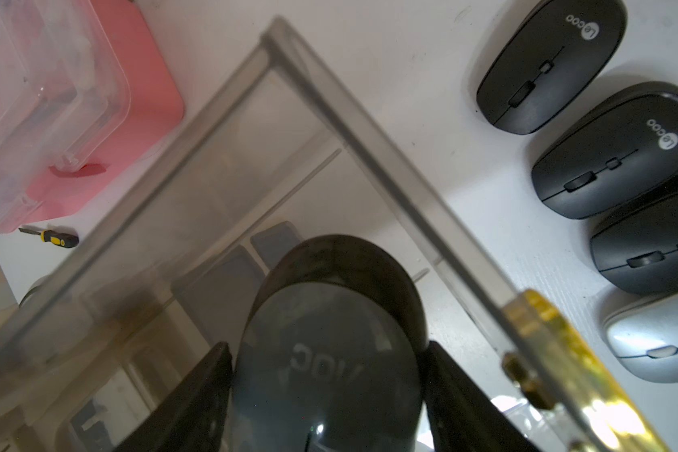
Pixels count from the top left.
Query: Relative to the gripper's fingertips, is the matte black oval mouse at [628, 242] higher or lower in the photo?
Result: higher
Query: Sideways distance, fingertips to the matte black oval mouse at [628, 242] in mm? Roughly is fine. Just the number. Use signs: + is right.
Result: 209
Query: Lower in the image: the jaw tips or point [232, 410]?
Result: point [232, 410]
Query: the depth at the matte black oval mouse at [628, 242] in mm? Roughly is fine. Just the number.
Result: 185
